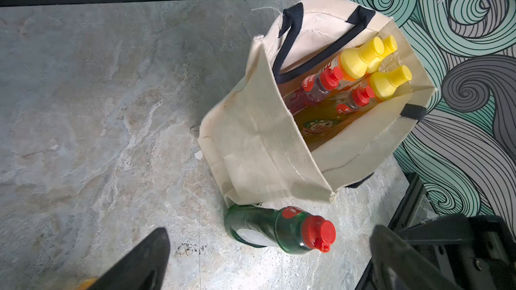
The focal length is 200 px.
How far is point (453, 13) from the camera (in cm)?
51.6
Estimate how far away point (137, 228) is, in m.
0.29
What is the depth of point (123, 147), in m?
0.31
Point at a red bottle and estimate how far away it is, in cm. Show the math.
Location: (320, 83)
Endpoints: (308, 76), (320, 101)
Span in pixels = √((320 − 308)² + (101 − 76)²) = 28 px
True span ≈ 4.3 cm
Distance from the camera = focal length × true span / span in pixels = 200 × 4.3 / 28 = 30.7 cm
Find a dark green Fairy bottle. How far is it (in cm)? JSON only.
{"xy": [288, 227], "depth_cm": 22.7}
